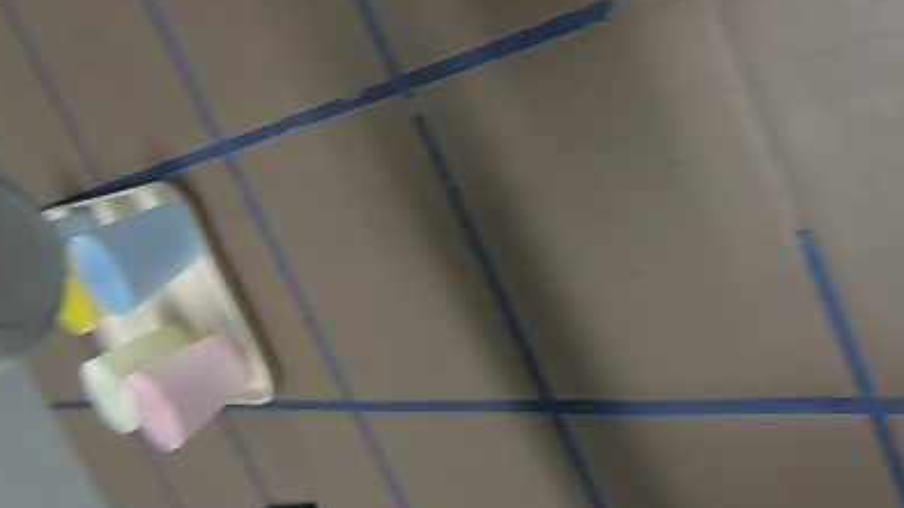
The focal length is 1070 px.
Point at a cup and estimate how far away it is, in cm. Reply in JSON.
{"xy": [180, 389], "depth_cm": 91.4}
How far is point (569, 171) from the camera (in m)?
0.61
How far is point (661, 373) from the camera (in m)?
0.64
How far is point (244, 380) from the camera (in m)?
0.95
